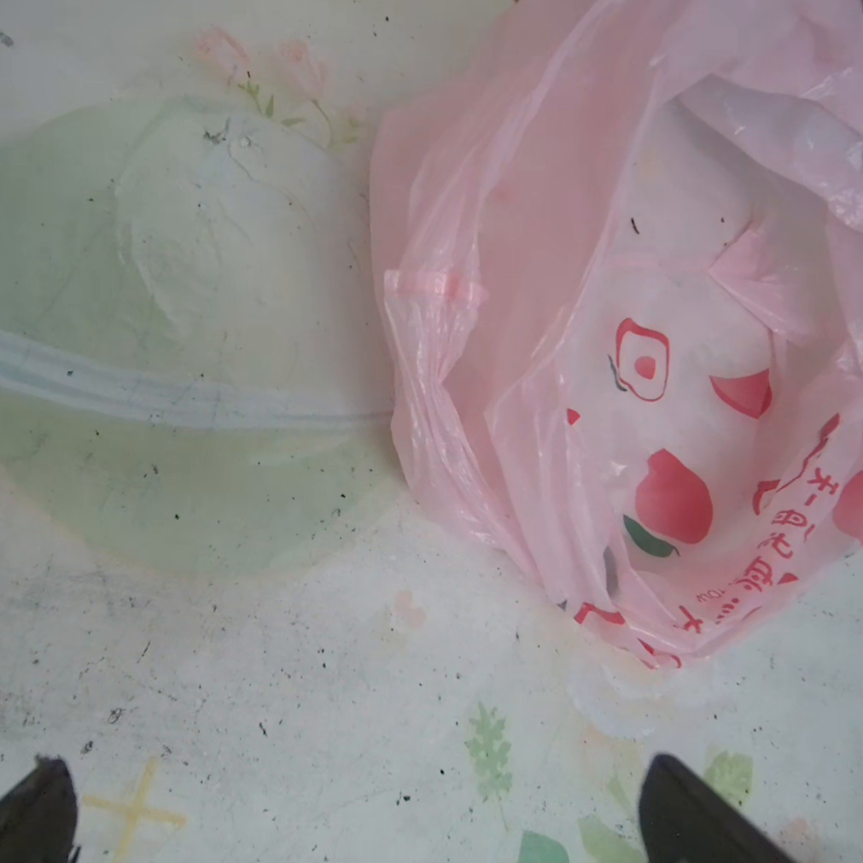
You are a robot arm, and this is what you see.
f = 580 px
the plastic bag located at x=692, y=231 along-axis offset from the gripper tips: 339 mm
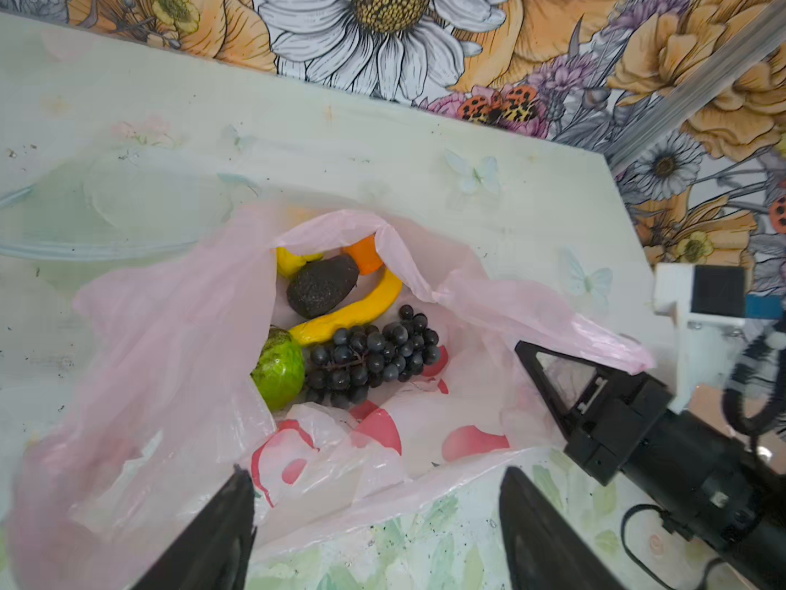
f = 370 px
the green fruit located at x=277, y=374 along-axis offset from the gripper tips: 194 mm
